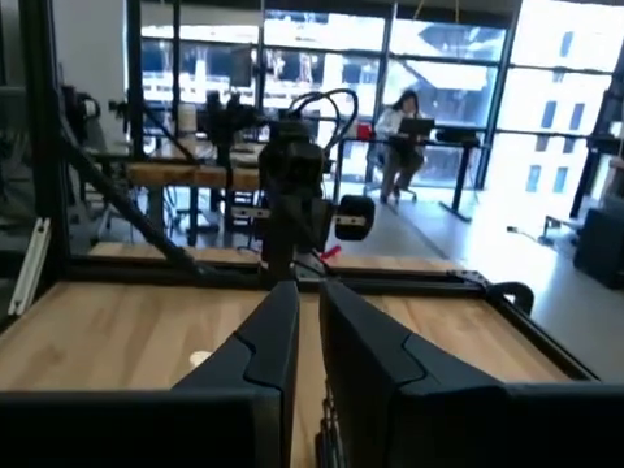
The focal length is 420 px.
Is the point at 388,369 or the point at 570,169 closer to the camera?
the point at 388,369

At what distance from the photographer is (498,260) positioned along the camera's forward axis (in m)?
3.27

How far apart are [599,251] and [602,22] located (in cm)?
265.1

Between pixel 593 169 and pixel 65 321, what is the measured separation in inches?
172.44

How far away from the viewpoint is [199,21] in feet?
13.20

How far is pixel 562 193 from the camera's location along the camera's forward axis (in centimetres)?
470.9

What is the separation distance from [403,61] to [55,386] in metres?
4.53

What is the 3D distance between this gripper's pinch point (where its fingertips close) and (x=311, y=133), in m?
0.47

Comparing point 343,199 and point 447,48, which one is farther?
point 447,48

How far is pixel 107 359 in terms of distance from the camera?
1.597 feet

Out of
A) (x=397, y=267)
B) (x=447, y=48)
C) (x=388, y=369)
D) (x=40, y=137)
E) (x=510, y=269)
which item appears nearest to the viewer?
(x=388, y=369)

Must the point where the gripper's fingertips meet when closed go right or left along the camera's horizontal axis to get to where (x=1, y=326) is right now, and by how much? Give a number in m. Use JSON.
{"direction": "left", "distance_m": 0.409}

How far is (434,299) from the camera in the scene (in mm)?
736

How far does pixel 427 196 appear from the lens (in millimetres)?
4601

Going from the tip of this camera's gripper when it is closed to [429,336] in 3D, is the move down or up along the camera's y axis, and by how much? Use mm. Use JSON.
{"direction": "down", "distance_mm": 127}

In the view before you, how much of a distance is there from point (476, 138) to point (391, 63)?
3.712ft

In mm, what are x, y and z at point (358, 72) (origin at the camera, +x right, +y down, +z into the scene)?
(460, -1645, 4336)

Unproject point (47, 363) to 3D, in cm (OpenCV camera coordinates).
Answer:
(-30.8, 15.1, 46.6)

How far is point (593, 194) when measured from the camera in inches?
152.37

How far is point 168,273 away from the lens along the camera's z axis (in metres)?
0.69

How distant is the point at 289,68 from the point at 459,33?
1733mm

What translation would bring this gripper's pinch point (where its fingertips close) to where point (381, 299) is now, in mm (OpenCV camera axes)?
(112, 91, 605)

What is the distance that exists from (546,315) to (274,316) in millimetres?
2848

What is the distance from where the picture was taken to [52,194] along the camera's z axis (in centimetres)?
60.9

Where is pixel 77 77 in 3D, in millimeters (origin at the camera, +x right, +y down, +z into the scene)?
(-1842, -1232, 3151)

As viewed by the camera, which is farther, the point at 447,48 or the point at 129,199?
the point at 447,48

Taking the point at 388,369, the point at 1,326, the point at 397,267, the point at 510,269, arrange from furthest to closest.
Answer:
1. the point at 510,269
2. the point at 397,267
3. the point at 1,326
4. the point at 388,369
